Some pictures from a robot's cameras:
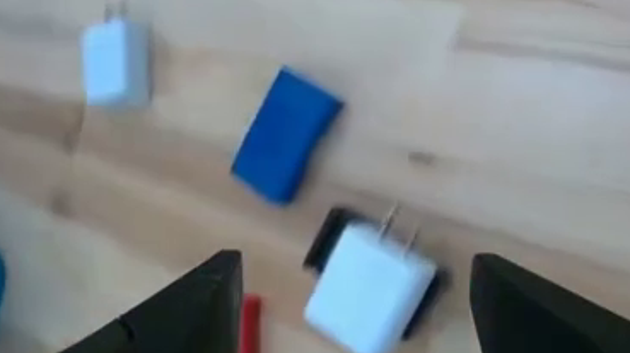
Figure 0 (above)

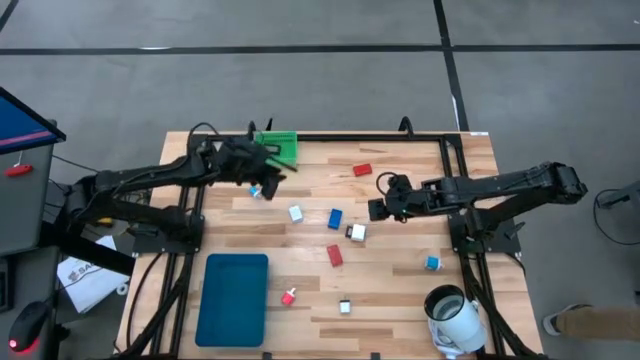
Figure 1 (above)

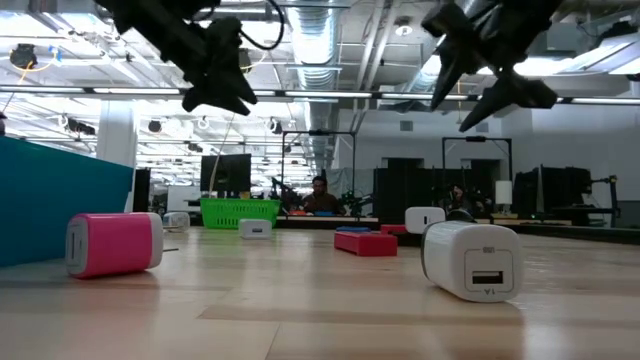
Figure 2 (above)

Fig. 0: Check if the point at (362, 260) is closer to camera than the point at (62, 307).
Yes
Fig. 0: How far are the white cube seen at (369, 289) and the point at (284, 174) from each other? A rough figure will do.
79 mm
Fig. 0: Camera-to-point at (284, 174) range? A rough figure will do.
277 mm
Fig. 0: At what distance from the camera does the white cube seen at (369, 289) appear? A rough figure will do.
227 mm
